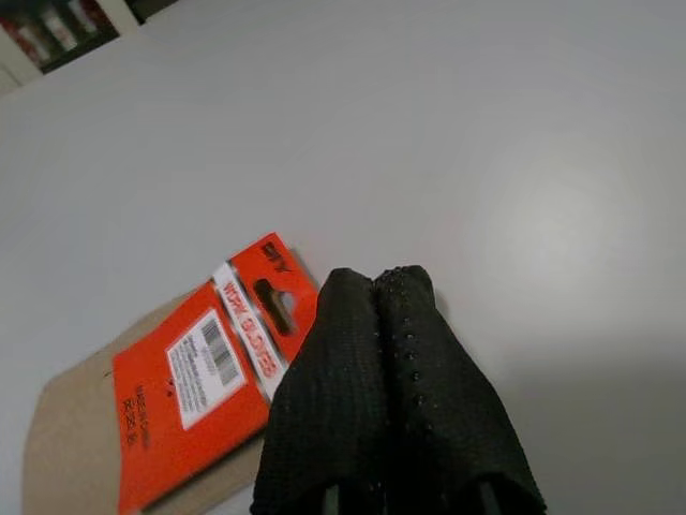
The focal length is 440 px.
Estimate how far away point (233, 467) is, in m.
0.10
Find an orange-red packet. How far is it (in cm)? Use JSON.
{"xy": [196, 383], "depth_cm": 11.5}
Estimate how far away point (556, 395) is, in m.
0.09
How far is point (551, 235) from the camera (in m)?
0.12
